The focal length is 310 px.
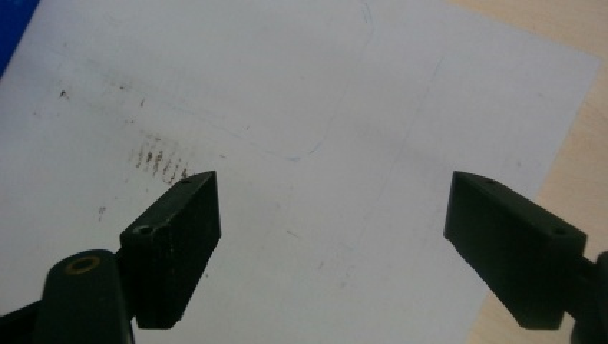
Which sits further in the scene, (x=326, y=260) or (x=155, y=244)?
(x=326, y=260)

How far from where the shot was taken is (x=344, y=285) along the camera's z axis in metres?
0.297

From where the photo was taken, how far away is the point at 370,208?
29.8 centimetres

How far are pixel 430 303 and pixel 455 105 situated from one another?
18.5cm

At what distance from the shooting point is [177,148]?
0.331 m

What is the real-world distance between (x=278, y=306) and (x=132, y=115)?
0.257 meters

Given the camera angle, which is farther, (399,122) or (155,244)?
(399,122)

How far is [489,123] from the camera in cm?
28.8

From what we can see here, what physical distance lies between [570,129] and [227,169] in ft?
1.092

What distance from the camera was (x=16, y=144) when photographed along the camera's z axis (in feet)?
1.193

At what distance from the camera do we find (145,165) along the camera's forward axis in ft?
1.102

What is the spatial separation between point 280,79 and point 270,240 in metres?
0.163

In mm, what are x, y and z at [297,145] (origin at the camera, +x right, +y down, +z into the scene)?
(-6, -26, 312)

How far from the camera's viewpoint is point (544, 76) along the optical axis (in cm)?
28.5

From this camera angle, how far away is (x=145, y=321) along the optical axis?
69 mm

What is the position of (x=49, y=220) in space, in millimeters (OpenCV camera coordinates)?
(-288, 55, 351)

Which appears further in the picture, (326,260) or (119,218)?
(119,218)

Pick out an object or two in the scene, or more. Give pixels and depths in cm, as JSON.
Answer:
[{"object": "white sheet", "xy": [301, 108], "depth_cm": 31.4}]
